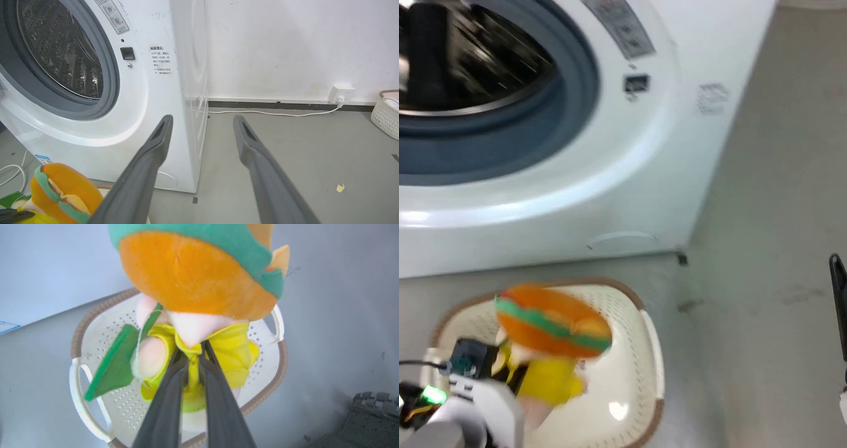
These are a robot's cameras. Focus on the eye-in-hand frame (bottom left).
1. From the camera, how far is pixel column 38, row 309? Reply in plain English.
I'd estimate 12.2 inches.
2. Please give distance of pixel column 311, row 268 from pixel column 267, row 360. Reply in plain English.
Just about 16.4 inches.
3. Tell me how far into the scene pixel column 93, row 325 sits, measured from the camera. Reply in plain English.
Estimated at 8.7 inches.
4. camera distance: pixel column 267, row 360 less than pixel column 276, row 428? (Y/N)
Y.
5. Checking: how far is pixel column 279, row 337 from pixel column 38, row 309? Reply in plain English.
About 19.1 inches, straight-line.
6. Need depth of pixel column 71, row 330 from the camera. Reply in plain English.
Somewhere near 14.0 inches.
7. Depth reading at pixel column 279, row 337? Reply in plain English.
The camera is 10.3 inches from pixel column 279, row 337.
